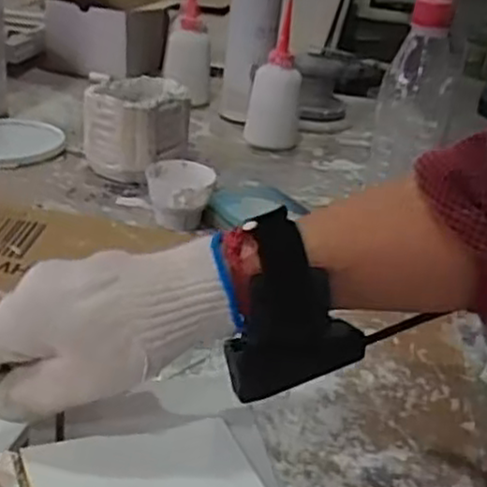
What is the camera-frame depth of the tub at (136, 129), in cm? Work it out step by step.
Edges: (82, 129), (188, 129)
Real size parallel to the image plane ≈ 11.3 cm
Size in pixels = 188 − 82 = 106 px
Focal length ≈ 730 px
Depth = focal length × real size / size in pixels = 730 × 11.3 / 106 = 77.8 cm
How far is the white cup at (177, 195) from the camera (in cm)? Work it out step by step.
Edges: (181, 159), (181, 232)
Real size parallel to the image plane ≈ 6.9 cm
Size in pixels = 232 − 159 = 73 px
Depth = focal length × real size / size in pixels = 730 × 6.9 / 73 = 69.0 cm
